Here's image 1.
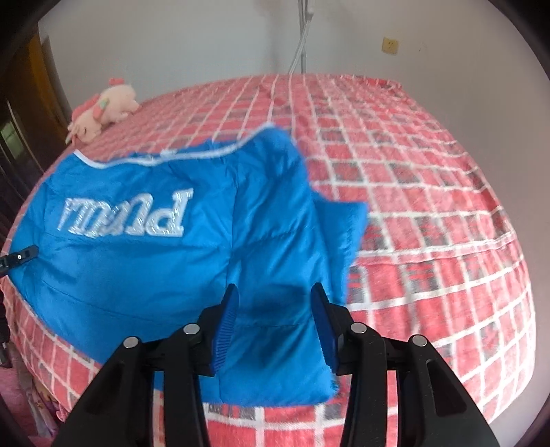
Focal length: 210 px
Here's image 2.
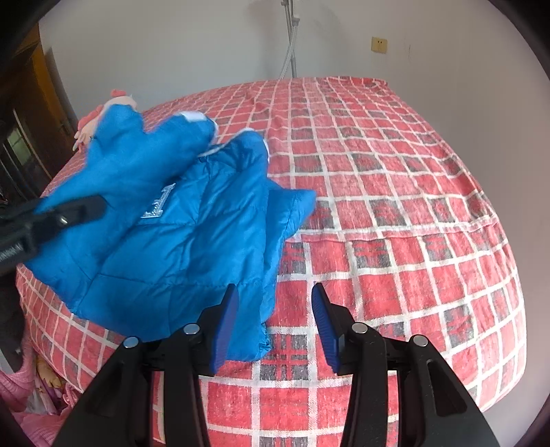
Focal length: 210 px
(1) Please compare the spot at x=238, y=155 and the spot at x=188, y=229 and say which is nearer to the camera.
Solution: The spot at x=188, y=229
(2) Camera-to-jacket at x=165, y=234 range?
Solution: 17.8 centimeters
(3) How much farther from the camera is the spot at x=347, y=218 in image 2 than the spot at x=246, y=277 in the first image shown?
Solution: 8.6 centimeters
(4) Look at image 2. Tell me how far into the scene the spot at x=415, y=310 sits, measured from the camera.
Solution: 16.5 centimeters
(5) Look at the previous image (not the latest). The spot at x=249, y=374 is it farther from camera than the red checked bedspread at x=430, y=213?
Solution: Nope
